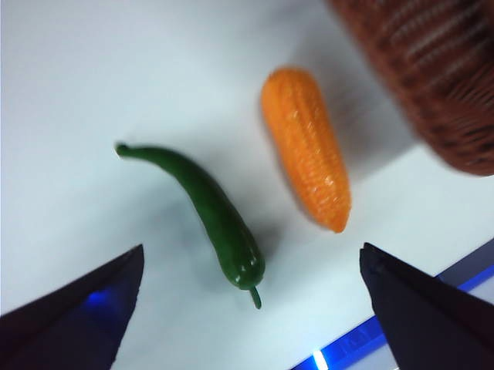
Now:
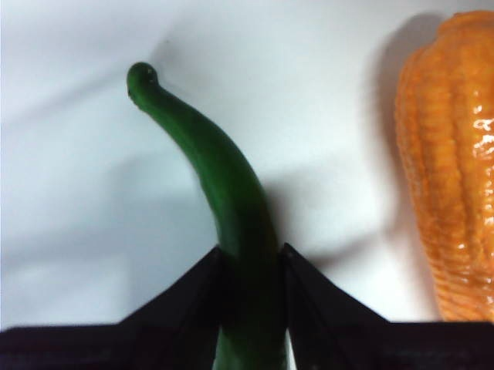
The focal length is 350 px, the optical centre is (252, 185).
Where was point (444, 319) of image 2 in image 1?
[304, 202]
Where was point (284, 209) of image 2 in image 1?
[232, 167]
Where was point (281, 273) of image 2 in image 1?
on the gripper
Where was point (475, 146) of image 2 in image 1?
[287, 116]
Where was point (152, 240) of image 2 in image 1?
[171, 185]
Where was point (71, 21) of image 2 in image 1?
[138, 99]
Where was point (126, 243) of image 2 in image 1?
[160, 187]
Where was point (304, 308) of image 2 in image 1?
on the gripper
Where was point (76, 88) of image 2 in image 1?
[140, 125]
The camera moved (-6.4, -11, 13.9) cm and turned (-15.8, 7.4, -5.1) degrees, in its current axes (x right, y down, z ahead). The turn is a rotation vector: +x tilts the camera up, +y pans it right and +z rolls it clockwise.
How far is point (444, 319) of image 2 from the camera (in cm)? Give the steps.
Match in image 1: (304, 202)
Lens distortion: small
Corrected for the turn = (304, 202) rotated by (15.8, -7.4, 5.1) degrees = (262, 107)
Disparity in y = 107 - 319 = -212 px
Pixels from centre = 107 - 185 = -78 px
Depth = (focal length * move down - pixels from centre * move ahead) / disparity = (350 * (-11) - (-78) * 13.9) / (-212) = (-3850 - (-1084.2)) / (-212) = -2765.8 / (-212) = 13.0 cm
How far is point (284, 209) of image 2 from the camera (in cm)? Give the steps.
Match in image 1: (232, 167)
Lens distortion: small
Corrected for the turn = (232, 167) rotated by (15.8, -7.4, 5.1) degrees = (190, 61)
Disparity in y = 61 - 209 = -148 px
Pixels from centre = 61 - 185 = -124 px
Depth = (focal length * move down - pixels from centre * move ahead) / disparity = (350 * (-11) - (-124) * 13.9) / (-148) = (-3850 - (-1723.6)) / (-148) = -2126.4 / (-148) = 14.4 cm
